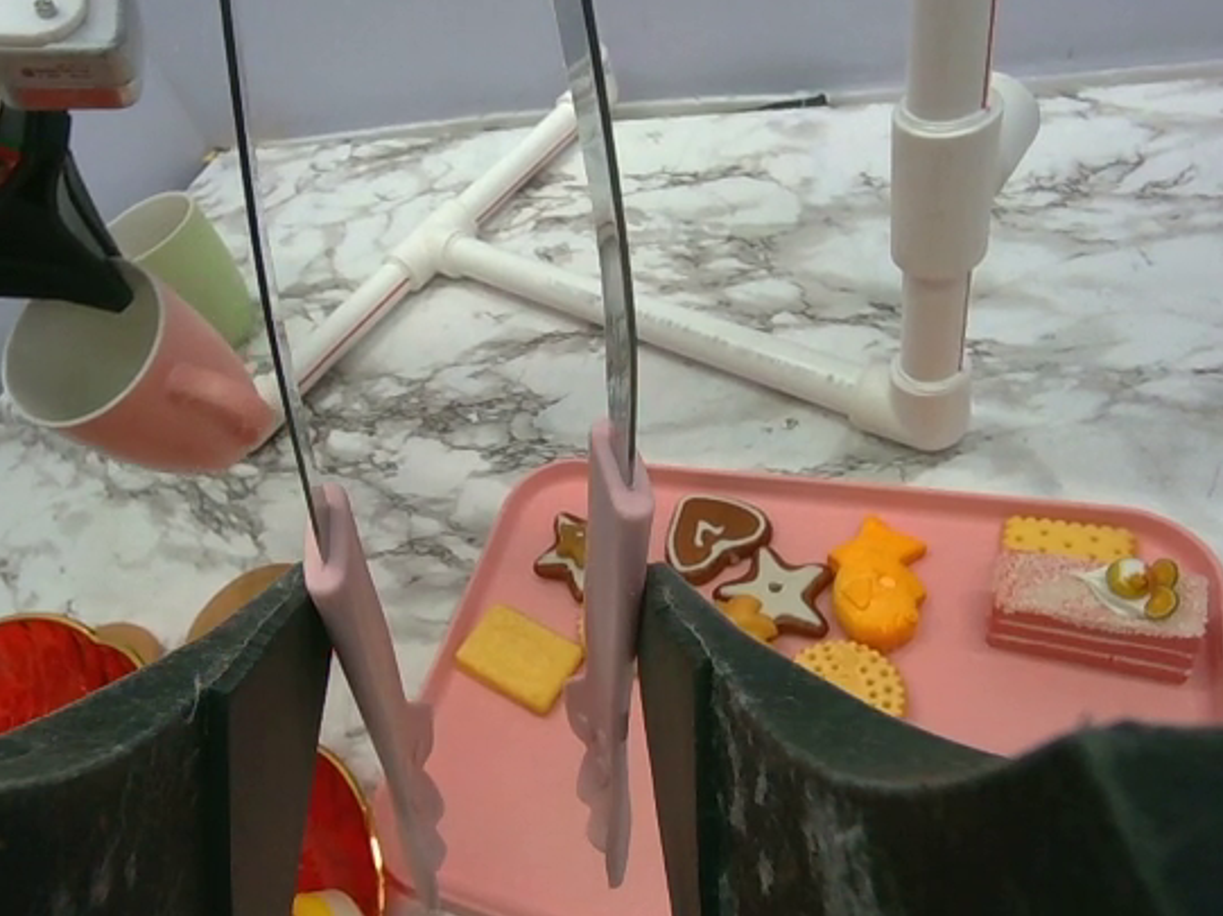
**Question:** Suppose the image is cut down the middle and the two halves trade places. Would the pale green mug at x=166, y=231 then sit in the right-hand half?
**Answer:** yes

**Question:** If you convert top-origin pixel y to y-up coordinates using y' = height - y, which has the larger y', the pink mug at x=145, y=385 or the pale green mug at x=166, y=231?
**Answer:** the pale green mug

